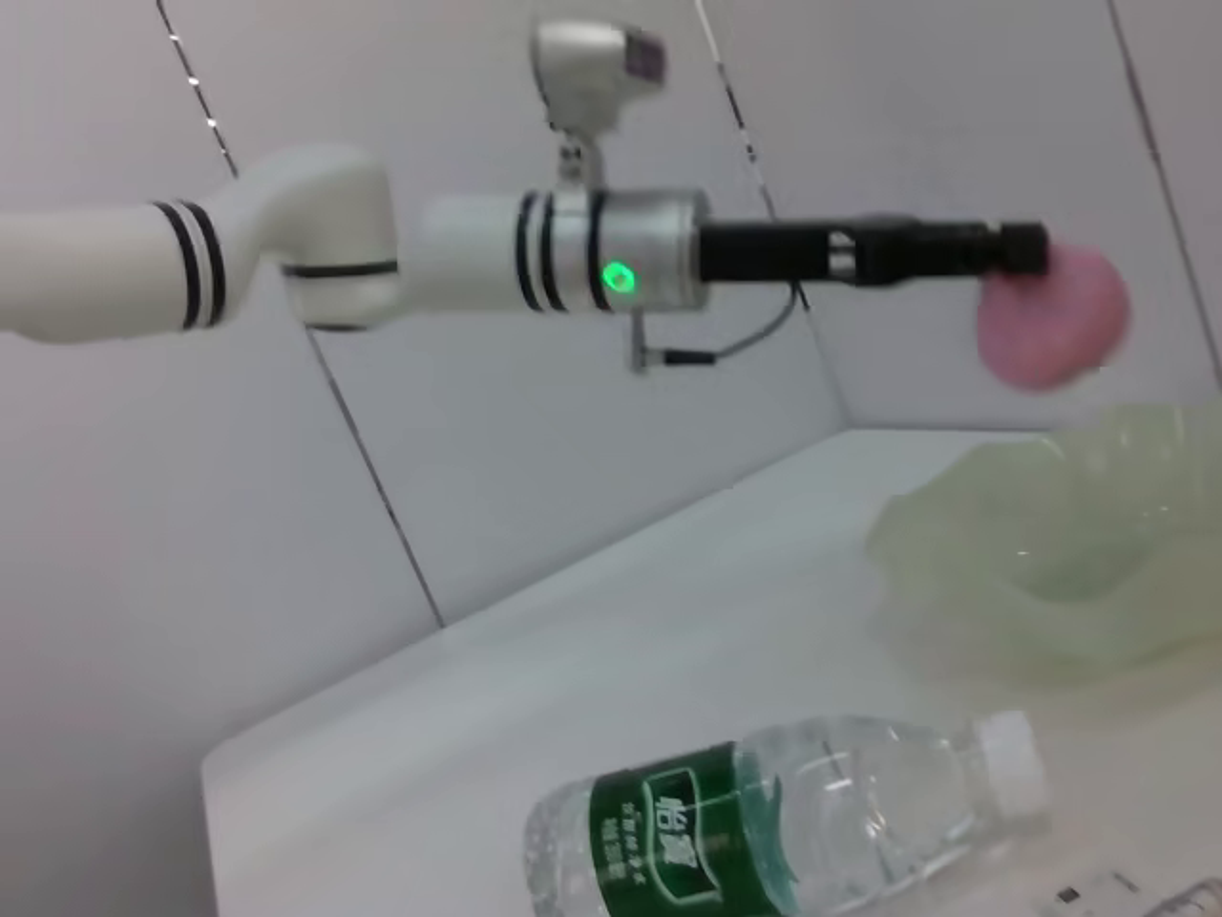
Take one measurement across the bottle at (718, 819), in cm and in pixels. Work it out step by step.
Physical span ≈ 18.4 cm
Edge pixels: (528, 824), (1044, 811)
Span in pixels = √((1044 − 528)² + (824 − 811)²) = 516 px
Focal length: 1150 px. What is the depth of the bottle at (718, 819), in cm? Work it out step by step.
Depth = focal length × physical span / span in pixels = 1150 × 18.4 / 516 = 41.0 cm
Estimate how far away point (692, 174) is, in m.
0.995
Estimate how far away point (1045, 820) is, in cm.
39.8
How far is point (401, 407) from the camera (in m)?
0.949
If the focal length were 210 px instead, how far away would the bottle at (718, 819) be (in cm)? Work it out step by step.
Depth = focal length × physical span / span in pixels = 210 × 18.4 / 516 = 7.5 cm
